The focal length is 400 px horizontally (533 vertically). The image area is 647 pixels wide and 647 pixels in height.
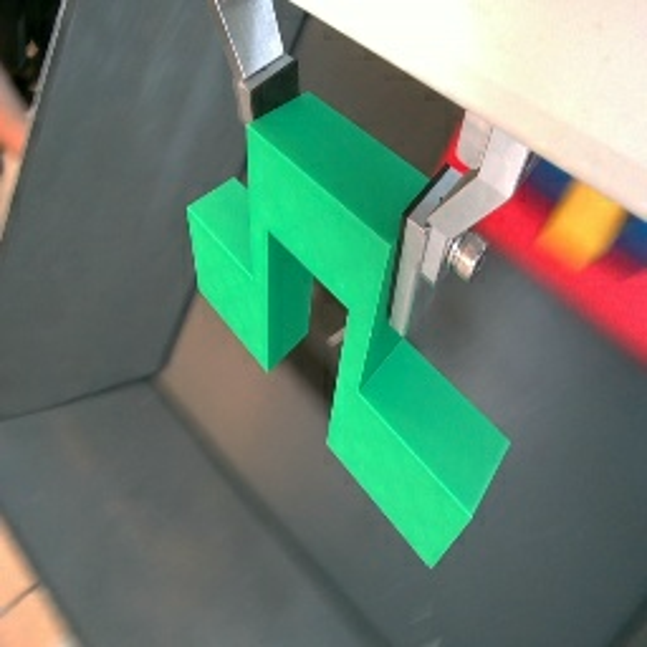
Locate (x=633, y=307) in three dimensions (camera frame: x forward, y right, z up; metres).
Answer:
(0.311, 0.252, 0.010)

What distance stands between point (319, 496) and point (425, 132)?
1.084 ft

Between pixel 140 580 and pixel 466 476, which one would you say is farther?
pixel 140 580

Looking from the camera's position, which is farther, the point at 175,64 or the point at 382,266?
the point at 175,64

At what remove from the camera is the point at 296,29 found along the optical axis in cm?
45.7

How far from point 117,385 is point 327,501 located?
1.022ft

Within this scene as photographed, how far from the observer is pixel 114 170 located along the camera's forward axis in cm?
39.9

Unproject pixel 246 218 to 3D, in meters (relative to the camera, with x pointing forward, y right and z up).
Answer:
(0.191, -0.034, 0.038)

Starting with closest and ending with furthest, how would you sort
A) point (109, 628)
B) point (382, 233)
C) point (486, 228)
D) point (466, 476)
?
point (382, 233) < point (466, 476) < point (486, 228) < point (109, 628)

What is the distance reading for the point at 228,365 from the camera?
0.51m

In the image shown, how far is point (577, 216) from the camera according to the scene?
299mm

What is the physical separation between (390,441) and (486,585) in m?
0.35

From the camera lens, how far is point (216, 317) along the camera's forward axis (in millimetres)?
513

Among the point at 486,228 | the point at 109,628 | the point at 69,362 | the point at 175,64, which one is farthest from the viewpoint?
the point at 69,362

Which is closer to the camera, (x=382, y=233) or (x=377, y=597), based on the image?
(x=382, y=233)

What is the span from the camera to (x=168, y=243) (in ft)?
1.60

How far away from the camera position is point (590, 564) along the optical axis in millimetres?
374

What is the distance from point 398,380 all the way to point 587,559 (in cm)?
35.3

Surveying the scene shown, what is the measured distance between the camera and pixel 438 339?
416 millimetres

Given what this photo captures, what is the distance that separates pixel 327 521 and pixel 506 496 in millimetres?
199

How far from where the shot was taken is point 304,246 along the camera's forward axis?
0.14m

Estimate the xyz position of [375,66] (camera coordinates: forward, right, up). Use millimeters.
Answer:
(429, 64, 211)

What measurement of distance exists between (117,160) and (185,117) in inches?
3.07
